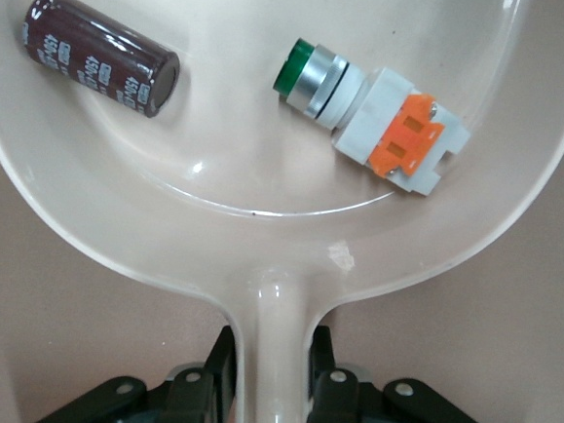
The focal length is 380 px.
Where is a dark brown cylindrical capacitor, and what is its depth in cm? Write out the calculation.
Position in the image: (68, 37)
Endpoints: (83, 84), (115, 20)
Size in the image = sqrt((115 - 83)^2 + (84 - 20)^2) = 72 px
Actual size: about 2.9 cm
Depth = focal length * actual size / size in the image = 380 * 2.9 / 72 = 15.3 cm
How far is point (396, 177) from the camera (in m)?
0.172
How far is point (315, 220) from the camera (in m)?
0.183
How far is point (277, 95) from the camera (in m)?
0.171
